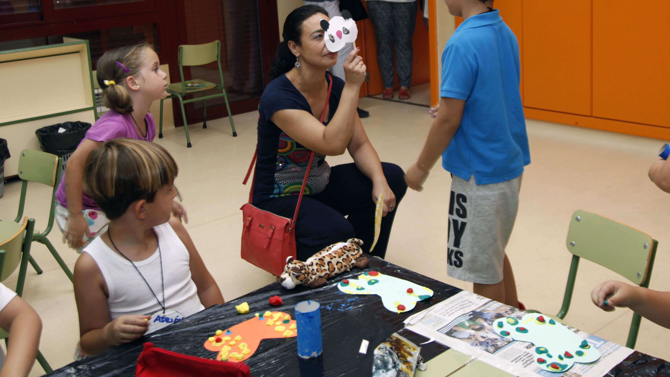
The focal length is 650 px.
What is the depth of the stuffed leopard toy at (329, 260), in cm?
171.7
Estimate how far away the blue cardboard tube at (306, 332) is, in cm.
137.7
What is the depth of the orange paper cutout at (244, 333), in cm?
149.2
